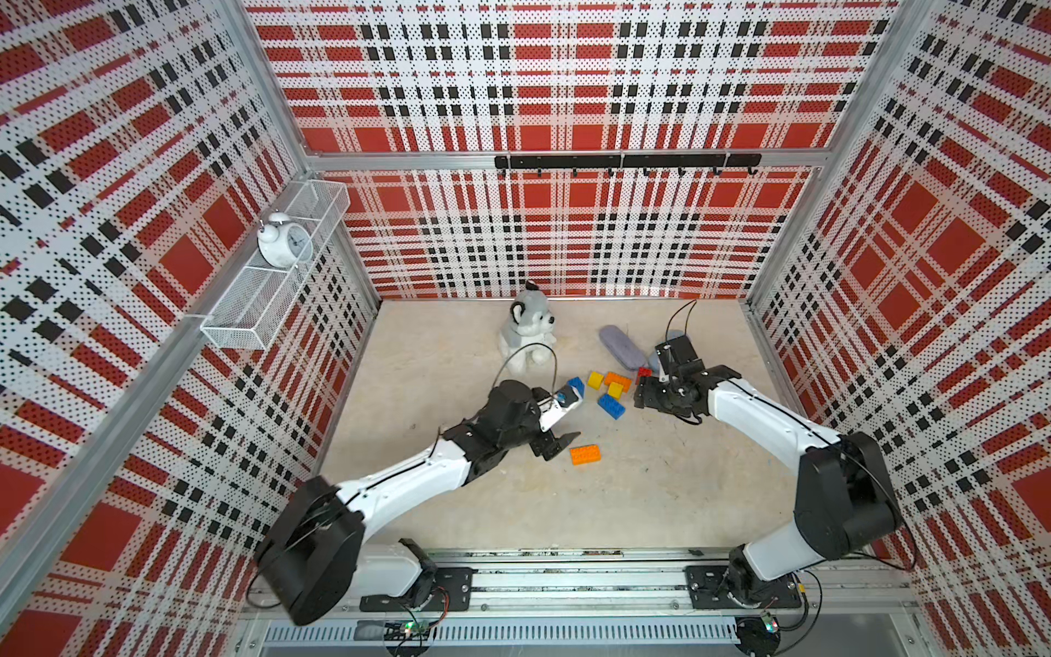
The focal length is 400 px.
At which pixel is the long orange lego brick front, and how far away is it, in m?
(581, 454), 0.906 m
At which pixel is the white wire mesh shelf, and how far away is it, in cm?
(250, 315), 69.5 cm
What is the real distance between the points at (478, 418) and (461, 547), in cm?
32.9
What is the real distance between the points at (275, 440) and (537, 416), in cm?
55.8
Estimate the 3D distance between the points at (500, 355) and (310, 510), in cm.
69.3
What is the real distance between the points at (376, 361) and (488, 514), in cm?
52.7
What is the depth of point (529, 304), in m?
0.937
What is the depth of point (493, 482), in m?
0.884
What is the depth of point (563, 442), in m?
0.731
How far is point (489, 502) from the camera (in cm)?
85.7
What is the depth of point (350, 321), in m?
1.149
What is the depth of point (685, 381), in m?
0.671
